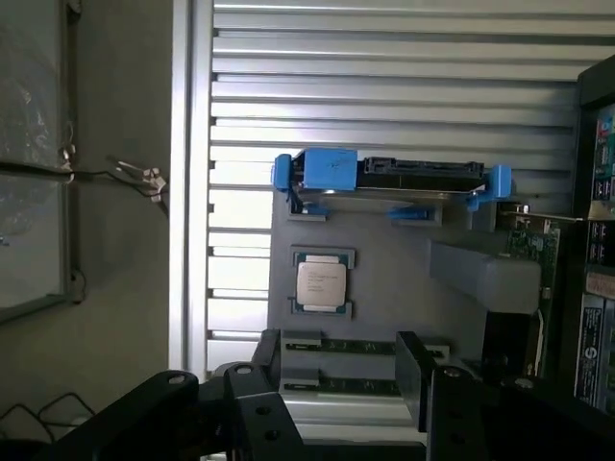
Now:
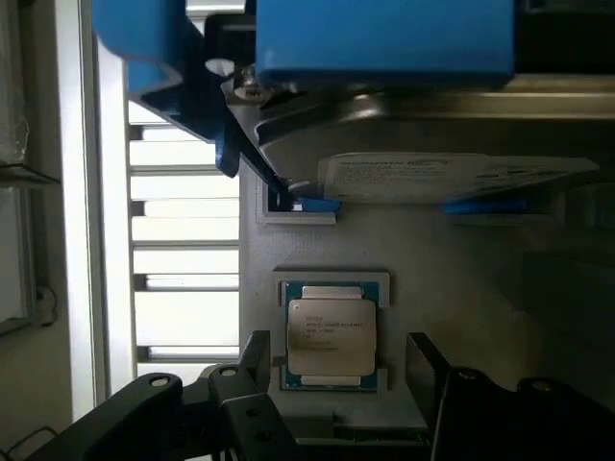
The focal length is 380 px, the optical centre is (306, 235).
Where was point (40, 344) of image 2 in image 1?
[70, 319]
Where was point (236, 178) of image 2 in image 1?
[270, 193]
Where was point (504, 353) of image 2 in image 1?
[419, 298]
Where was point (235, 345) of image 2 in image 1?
[266, 289]
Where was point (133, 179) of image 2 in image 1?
[211, 191]
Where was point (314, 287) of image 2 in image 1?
[313, 256]
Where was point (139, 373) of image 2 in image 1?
[209, 304]
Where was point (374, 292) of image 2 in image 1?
[345, 260]
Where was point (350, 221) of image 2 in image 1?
[334, 219]
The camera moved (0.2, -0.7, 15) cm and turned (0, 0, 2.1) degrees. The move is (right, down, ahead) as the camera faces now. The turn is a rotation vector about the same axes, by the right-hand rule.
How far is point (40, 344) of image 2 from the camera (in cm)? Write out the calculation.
Match in image 1: (70, 319)
Lens distortion: small
With the camera's turn undone = (70, 319) rotated by (0, 0, -2.1) degrees = (73, 328)
Shift in x = 73 - 40 = 33 px
Pixels from centre = 73 - 306 = -233 px
Depth = (focal length * move right - pixels from centre * move ahead) / shift = (380 * 0.2 - (-233) * 15) / 33 = (76 - (-3495)) / 33 = 3571 / 33 = 108.2 cm
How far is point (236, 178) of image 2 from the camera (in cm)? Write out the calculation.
Match in image 1: (270, 193)
Lens distortion: small
With the camera's turn undone = (270, 193) rotated by (0, 0, -2.1) degrees = (268, 194)
Shift in x = 268 - 236 = 32 px
Pixels from centre = 268 - 306 = -38 px
Depth = (focal length * move right - pixels from centre * move ahead) / shift = (380 * 0.2 - (-38) * 15) / 32 = (76 - (-570)) / 32 = 646 / 32 = 20.2 cm
